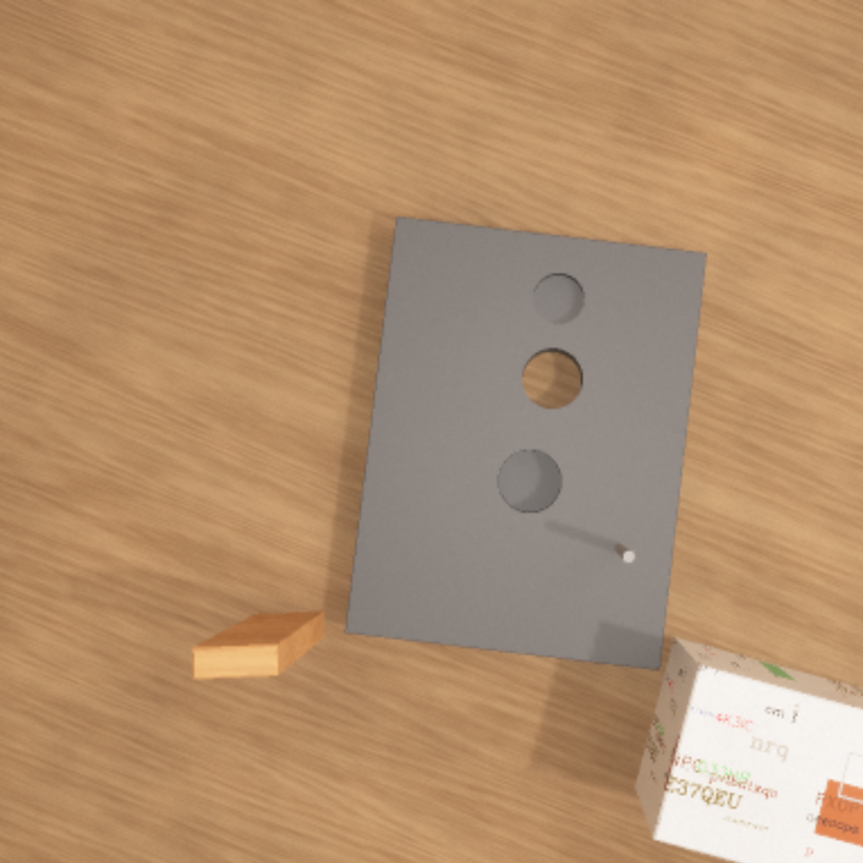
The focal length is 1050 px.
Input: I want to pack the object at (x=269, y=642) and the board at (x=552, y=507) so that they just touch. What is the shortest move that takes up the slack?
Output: 1 cm
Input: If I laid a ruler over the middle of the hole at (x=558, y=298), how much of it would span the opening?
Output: 2 cm
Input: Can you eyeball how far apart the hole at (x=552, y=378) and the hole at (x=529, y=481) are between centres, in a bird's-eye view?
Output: 4 cm
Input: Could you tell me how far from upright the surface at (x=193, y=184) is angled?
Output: 90 degrees
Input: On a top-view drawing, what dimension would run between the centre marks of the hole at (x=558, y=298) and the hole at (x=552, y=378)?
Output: 3 cm
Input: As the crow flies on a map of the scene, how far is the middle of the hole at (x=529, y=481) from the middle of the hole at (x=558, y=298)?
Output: 7 cm
